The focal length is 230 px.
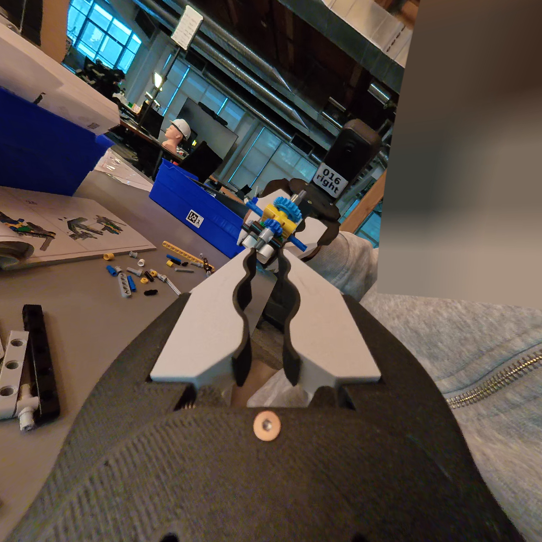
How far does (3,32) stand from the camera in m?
0.190

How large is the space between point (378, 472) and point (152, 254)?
37.0cm

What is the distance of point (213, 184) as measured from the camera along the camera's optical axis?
420.5cm

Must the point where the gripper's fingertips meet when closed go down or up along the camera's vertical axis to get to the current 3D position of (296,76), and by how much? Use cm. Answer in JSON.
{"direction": "up", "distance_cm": 352.2}

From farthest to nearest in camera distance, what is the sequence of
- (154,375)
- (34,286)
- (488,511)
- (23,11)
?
(23,11), (34,286), (154,375), (488,511)

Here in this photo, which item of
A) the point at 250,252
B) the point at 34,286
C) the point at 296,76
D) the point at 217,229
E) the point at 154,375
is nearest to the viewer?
the point at 154,375

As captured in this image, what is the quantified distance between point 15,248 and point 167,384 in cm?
20.6

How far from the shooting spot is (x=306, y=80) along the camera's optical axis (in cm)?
403.6

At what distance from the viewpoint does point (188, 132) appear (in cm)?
276.6

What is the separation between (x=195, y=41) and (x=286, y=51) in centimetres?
219.8

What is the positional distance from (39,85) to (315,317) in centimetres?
32.4

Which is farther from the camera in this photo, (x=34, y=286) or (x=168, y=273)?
(x=168, y=273)

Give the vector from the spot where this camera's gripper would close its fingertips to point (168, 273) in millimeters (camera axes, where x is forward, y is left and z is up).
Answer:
(174, 147, -19)

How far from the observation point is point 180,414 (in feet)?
0.170

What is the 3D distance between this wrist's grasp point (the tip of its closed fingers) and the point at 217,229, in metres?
0.449

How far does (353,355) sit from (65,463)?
7.3 centimetres

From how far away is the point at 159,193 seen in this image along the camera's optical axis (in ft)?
1.877

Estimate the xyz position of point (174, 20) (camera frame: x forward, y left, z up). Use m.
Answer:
(4.358, 1.853, 4.807)

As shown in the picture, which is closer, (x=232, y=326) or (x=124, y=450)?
(x=124, y=450)

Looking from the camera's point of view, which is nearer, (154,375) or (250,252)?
(154,375)

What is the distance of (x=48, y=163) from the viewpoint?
27.1cm

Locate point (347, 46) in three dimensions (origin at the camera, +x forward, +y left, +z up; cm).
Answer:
(228.1, -76.6, 225.5)

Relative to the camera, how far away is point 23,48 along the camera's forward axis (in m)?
0.203

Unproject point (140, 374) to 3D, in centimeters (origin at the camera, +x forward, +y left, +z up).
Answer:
(6.4, 3.7, -2.9)

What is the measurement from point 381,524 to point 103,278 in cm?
28.0

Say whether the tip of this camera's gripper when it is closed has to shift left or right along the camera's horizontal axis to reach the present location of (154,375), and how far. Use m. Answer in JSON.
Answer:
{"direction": "left", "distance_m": 0.033}

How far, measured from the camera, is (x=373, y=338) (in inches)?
2.98
